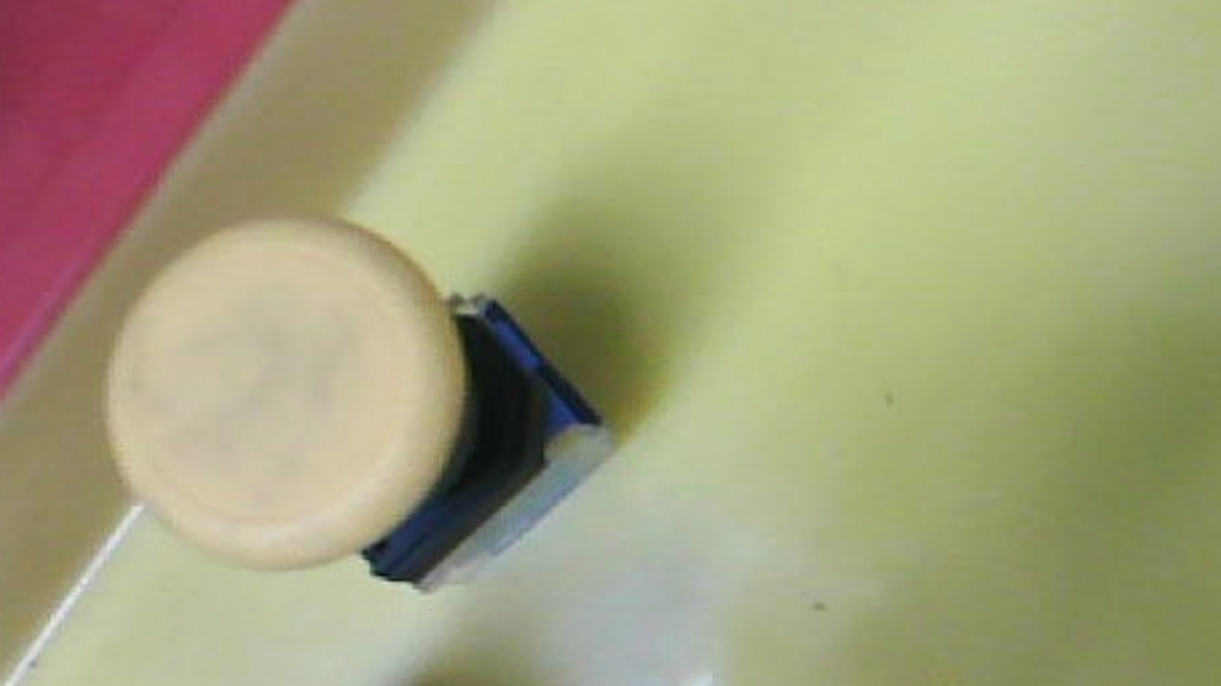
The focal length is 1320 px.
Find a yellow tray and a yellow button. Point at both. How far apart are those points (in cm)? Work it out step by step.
Yellow tray: pixel (1045, 245), depth ≈ 21.1 cm
Yellow button: pixel (290, 363), depth ≈ 14.3 cm
Difference in the image plane ≈ 10.1 cm
Depth difference = 21.1 - 14.3 = 6.8 cm
Straight-line distance = sqrt(difference in the image plane^2 + depth difference^2) = sqrt(10.1^2 + 6.8^2) = 12.2 cm
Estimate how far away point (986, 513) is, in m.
0.206
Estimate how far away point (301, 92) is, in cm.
20.7
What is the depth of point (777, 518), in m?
0.210
